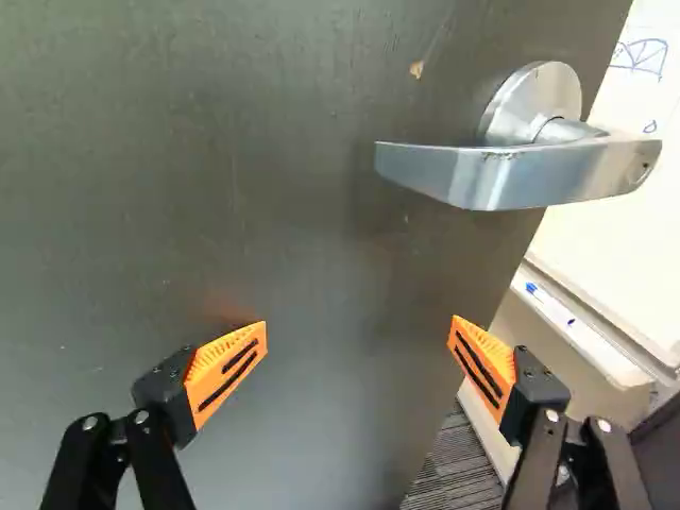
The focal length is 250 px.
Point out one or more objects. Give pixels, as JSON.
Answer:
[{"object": "whiteboard", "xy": [627, 228]}, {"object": "ajar door", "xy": [234, 181]}]

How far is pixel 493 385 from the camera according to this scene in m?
0.128

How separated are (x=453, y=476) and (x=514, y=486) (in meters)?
1.035

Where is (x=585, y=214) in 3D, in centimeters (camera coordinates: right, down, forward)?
(46.4, -10.2, 48.9)

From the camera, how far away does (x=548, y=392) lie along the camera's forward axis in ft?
0.349

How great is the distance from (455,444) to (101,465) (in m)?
1.118

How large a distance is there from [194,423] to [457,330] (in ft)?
0.518

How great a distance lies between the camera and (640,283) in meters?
0.418

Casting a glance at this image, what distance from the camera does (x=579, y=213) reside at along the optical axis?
1.647ft

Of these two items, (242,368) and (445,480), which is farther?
(445,480)

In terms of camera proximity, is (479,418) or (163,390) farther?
(479,418)

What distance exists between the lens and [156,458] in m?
0.085

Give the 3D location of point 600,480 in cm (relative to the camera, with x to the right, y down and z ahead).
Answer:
(8.7, 7.5, 8.3)

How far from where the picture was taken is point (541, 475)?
0.081 meters

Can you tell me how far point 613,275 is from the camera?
0.452 meters

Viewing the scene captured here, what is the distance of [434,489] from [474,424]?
0.904 ft

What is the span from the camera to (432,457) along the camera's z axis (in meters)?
0.881

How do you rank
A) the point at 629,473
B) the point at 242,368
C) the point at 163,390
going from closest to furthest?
1. the point at 629,473
2. the point at 163,390
3. the point at 242,368
